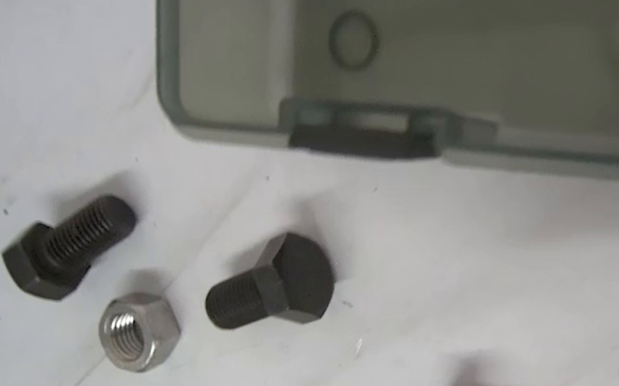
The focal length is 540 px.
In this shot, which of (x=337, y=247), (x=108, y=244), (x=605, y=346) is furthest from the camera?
(x=108, y=244)

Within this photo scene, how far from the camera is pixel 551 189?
141 mm

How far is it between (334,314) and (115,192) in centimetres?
9.3

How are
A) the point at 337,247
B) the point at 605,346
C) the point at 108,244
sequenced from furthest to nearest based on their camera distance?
the point at 108,244 > the point at 337,247 > the point at 605,346

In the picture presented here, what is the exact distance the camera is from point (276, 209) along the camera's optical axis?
186 mm

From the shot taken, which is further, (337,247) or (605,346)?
(337,247)

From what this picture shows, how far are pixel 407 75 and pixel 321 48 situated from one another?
1.11 inches

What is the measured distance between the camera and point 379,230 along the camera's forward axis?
168 mm

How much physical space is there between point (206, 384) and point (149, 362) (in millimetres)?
20

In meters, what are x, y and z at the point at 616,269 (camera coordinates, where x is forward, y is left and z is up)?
(0.133, -0.084, -0.019)

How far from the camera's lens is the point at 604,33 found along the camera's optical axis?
0.433 ft

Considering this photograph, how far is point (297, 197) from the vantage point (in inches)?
7.15

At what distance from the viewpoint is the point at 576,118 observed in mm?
136

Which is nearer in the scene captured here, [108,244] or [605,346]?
[605,346]

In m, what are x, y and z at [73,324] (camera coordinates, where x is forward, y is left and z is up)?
(0.235, 0.088, -0.050)

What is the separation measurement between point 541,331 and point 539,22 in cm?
8.0

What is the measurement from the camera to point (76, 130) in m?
0.224

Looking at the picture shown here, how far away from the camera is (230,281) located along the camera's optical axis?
7.07 inches

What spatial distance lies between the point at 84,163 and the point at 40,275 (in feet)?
0.134

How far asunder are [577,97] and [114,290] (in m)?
0.176

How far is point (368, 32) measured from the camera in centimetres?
16.4

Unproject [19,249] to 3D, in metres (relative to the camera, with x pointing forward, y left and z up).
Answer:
(0.208, 0.093, -0.020)
